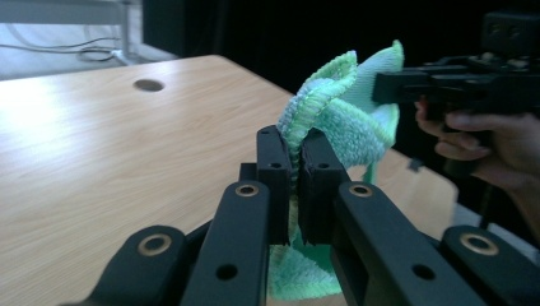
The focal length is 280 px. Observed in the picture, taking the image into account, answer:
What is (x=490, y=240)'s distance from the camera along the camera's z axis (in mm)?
61

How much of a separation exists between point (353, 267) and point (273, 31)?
1.091 meters

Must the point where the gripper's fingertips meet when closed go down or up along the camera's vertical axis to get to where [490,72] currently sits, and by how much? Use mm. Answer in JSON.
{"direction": "up", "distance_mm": 67}

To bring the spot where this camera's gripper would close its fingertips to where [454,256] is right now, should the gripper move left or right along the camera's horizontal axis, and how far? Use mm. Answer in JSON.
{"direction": "right", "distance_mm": 30}

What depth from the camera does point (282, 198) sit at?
0.279 ft

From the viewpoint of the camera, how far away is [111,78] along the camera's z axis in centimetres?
47.2

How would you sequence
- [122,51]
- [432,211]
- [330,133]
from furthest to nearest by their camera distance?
[122,51], [432,211], [330,133]

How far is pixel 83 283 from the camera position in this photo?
21.3 cm

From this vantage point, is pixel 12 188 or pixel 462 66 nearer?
pixel 462 66

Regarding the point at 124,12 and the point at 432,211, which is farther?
the point at 124,12

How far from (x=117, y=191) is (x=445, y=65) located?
0.344m

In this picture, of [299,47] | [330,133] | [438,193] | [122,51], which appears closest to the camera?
[330,133]

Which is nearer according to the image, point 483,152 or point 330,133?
point 330,133

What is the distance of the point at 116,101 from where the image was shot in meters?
0.420

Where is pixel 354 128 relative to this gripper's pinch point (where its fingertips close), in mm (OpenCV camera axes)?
(32, -14, 26)

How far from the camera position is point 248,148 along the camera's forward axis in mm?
409

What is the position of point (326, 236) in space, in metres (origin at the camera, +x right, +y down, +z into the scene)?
(0.018, 0.027, 0.088)

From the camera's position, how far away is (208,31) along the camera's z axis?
1.333 metres

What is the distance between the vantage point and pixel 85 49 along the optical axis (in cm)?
181.3

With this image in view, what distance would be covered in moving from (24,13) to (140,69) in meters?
1.340

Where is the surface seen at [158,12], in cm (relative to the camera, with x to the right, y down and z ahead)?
(-60.9, -76.9, 149.8)

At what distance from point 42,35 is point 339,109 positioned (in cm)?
238.8

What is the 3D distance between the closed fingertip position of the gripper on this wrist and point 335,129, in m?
0.034

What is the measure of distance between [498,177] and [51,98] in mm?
552

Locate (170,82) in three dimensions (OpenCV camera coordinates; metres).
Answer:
(-0.187, -0.132, 0.514)

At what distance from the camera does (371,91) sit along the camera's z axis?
224 mm

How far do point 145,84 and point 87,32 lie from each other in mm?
2038
